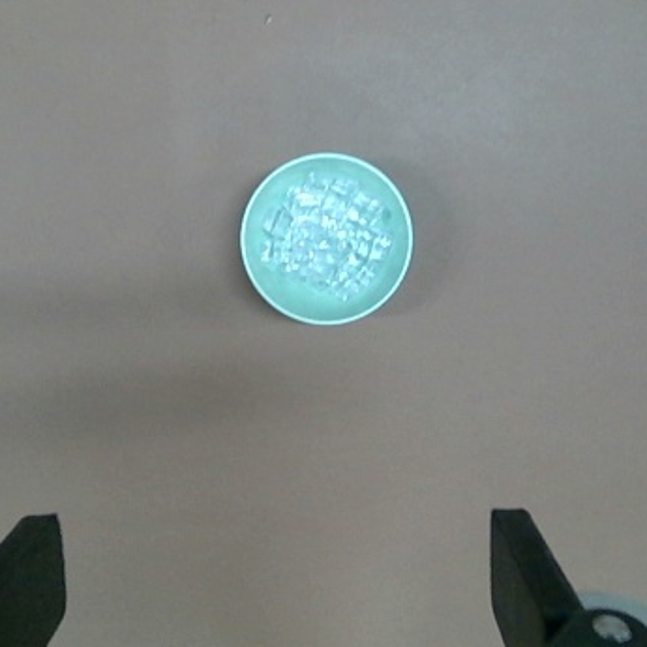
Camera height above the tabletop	0.618 metres
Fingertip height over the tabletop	0.463 metres
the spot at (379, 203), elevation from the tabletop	0.023 metres
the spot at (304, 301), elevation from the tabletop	0.028 metres
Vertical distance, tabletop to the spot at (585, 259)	0.000 metres
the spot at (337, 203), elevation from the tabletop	0.022 metres
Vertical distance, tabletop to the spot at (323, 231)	0.021 metres
